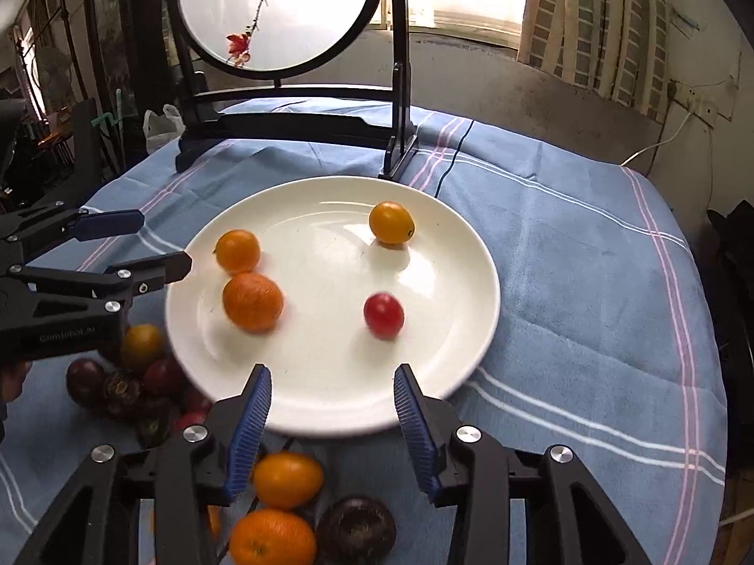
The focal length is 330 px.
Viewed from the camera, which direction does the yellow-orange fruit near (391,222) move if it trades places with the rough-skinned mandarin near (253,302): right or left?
left

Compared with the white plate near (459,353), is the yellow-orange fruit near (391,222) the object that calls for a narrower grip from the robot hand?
yes

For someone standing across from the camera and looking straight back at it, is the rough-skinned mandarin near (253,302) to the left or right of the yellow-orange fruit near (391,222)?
right

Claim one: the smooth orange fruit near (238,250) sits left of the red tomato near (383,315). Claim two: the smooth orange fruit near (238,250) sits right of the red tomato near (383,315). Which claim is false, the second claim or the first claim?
the second claim

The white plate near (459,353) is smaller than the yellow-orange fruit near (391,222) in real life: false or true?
false

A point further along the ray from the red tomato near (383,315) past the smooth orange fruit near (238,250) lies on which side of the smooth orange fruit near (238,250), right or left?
left

